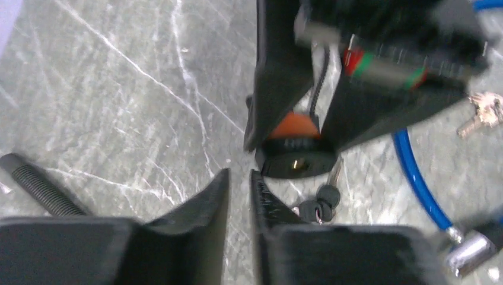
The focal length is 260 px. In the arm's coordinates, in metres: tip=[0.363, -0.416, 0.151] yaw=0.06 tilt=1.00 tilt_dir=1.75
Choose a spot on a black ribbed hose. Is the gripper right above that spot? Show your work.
Black ribbed hose: at (43, 190)
Spot straight below the gripper: (268, 172)
Error right in the picture ≈ -0.270 m
Error up in the picture ≈ -0.025 m
Picture right, in the arm's axes = (cos(yaw), sin(yaw)) = (cos(0.06), sin(0.06)) = (0.998, 0.060)
Picture up, in the arm's axes = (-sin(yaw), cos(yaw)) = (-0.060, 0.998)
Move = error right × picture right + error up × picture up = -0.270 × (0.998, 0.060) + (-0.025) × (-0.060, 0.998) = (-0.268, -0.041) m
Target = tip + move = (0.363, -0.416) + (-0.268, -0.041) = (0.095, -0.457) m
Distance to move = √((-0.268)² + (-0.041)²) = 0.271 m
Lined up (within 0.02 m)? 0.271 ≥ 0.02, so no
